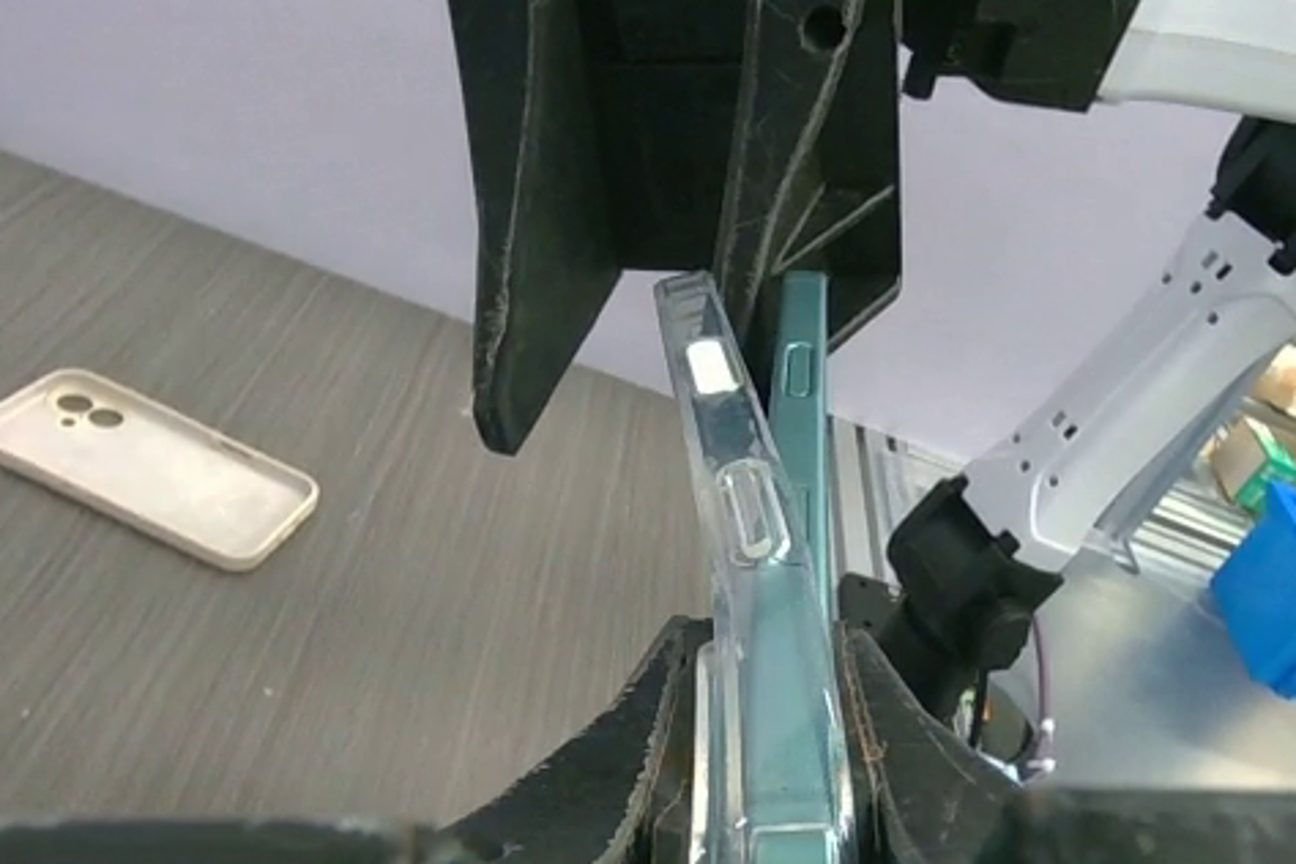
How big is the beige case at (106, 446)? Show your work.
True span ≈ 15.7 cm
Opposite edges: (6, 399), (288, 532)
Span in pixels = √((288 − 6)² + (532 − 399)²) = 312 px
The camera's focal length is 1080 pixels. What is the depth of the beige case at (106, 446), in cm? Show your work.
Depth = focal length × true span / span in pixels = 1080 × 15.7 / 312 = 54.3 cm
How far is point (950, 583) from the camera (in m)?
0.577
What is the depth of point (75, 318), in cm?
61.1
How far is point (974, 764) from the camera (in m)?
0.094
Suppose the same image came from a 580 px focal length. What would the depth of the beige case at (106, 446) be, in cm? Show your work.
Depth = focal length × true span / span in pixels = 580 × 15.7 / 312 = 29.2 cm
